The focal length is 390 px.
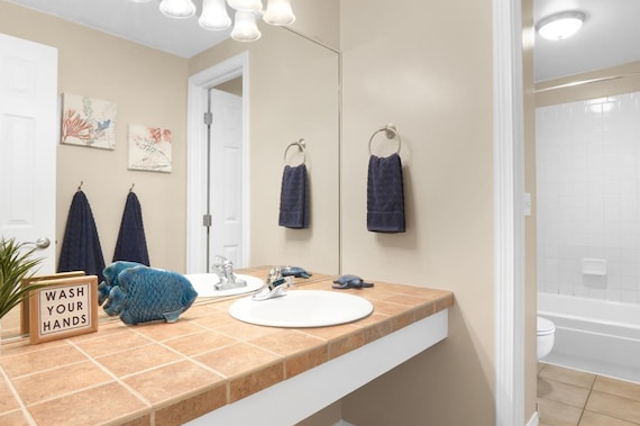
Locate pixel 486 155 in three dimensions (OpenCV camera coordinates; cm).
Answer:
(66, -23, 158)

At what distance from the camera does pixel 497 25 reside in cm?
154

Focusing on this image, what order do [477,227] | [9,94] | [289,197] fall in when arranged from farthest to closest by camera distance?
[289,197]
[477,227]
[9,94]

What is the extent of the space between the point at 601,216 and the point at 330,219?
2.70 m

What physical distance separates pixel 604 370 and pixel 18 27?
3610 millimetres

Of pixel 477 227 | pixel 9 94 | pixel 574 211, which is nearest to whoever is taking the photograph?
pixel 9 94

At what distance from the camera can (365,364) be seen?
122 cm

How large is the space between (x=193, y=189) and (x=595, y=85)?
11.9ft

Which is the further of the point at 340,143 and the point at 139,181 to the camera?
the point at 340,143

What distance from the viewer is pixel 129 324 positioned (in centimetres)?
112

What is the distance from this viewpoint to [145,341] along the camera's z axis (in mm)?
1004

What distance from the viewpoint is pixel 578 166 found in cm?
351

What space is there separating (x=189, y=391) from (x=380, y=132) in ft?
4.83

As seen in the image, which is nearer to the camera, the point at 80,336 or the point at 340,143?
the point at 80,336

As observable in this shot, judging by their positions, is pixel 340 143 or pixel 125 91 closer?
pixel 125 91

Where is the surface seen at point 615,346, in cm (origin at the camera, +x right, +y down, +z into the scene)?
(200, 90, 271)

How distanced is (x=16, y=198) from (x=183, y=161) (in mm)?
502

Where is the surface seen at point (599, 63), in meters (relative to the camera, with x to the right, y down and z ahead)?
(2.33, -1.25, 3.31)

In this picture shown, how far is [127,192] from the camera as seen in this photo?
4.07 ft

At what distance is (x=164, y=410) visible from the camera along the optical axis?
70 cm

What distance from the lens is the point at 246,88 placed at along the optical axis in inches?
65.6

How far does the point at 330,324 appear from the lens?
3.86 feet

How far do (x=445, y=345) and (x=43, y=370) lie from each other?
145 centimetres
